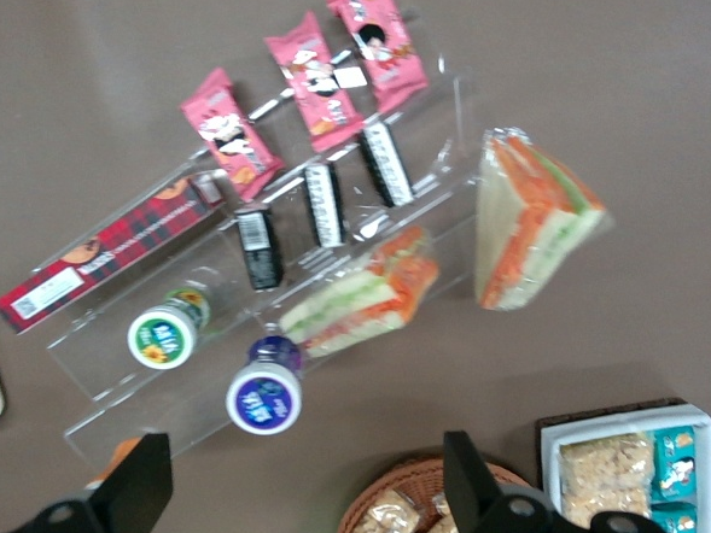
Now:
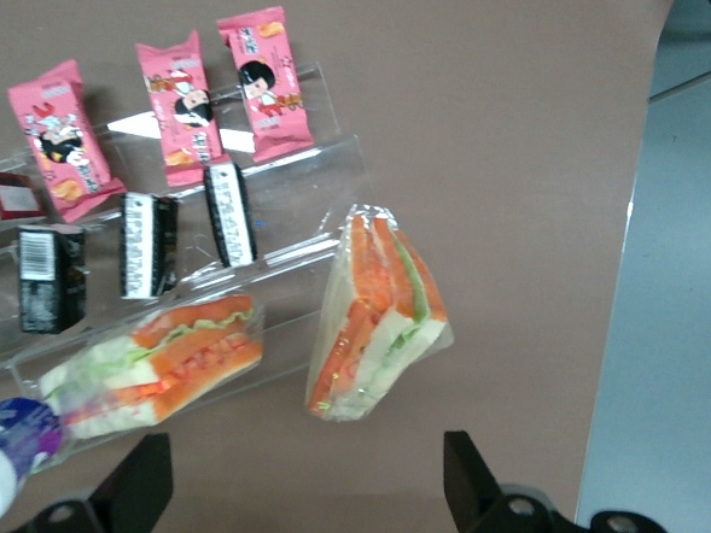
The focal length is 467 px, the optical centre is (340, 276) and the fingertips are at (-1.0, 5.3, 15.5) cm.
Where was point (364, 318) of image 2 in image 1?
[531, 221]
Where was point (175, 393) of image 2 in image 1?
[406, 303]
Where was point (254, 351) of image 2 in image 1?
[432, 268]
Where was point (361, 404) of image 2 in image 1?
[528, 292]
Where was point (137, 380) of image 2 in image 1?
[380, 299]
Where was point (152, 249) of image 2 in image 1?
[334, 206]
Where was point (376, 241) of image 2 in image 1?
[518, 158]
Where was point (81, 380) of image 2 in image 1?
[325, 311]
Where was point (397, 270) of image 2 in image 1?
[548, 178]
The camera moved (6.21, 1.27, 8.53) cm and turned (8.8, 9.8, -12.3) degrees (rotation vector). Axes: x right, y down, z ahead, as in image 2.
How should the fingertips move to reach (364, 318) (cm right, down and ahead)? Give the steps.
Same point in image 1: (531, 221)
Lens distortion: small
Without the rotation = (531, 221) rotated by (-8.8, -9.8, 12.3) degrees = (443, 325)
Shift in x = 443 - 364 = 79 px
Pixels from centre = 443 - 340 = 103 px
Depth = (focal length * move right - pixels from centre * move ahead) / shift = (467 * 6.21 - 103 * 8.53) / 79 = (2900.07 - 878.59) / 79 = 2021.48 / 79 = 25.6 cm
Right of the camera = (x - centre x) * depth / focal length = (364 - 340) * 25.6 / 467 = 1.3 cm
Down from the camera = (y - centre y) * depth / focal length = (318 - 276) * 25.6 / 467 = 2.3 cm
From the fingertips = (right, down, depth) - fingertips = (1.3, 2.3, 25.6) - (-1.0, 5.3, 15.5) = (2.3, -3.0, 10.1) cm
Between the fingers? no
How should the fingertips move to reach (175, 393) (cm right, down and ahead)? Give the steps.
Same point in image 1: (406, 303)
Lens distortion: small
Without the rotation = (406, 303) rotated by (-8.8, -9.8, 12.3) degrees = (312, 380)
Shift in x = 312 - 175 = 137 px
Pixels from centre = 312 - 340 = -28 px
Depth = (focal length * move right - pixels from centre * move ahead) / shift = (467 * 6.21 - (-28) * 8.53) / 137 = (2900.07 - (-238.84)) / 137 = 3138.91 / 137 = 22.9 cm
Right of the camera = (x - centre x) * depth / focal length = (175 - 340) * 22.9 / 467 = -8.1 cm
Down from the camera = (y - centre y) * depth / focal length = (393 - 276) * 22.9 / 467 = 5.7 cm
From the fingertips = (right, down, depth) - fingertips = (-8.1, 5.7, 22.9) - (-1.0, 5.3, 15.5) = (-7.1, 0.4, 7.4) cm
Between the fingers? no
